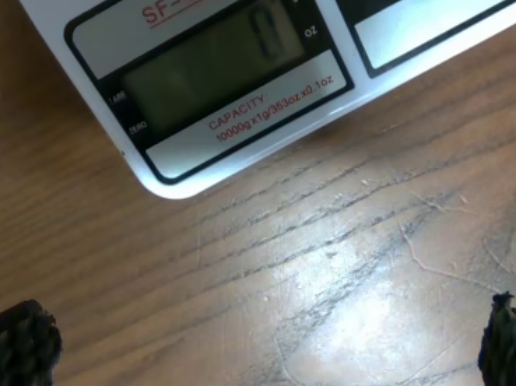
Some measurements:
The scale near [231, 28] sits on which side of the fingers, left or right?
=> Left
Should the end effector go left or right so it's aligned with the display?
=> Left
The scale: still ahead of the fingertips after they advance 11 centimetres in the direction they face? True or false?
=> False
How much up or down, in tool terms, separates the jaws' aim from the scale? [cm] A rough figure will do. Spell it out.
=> Five centimetres up
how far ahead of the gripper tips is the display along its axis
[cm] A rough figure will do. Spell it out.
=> Six centimetres
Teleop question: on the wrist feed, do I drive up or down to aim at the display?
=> Up
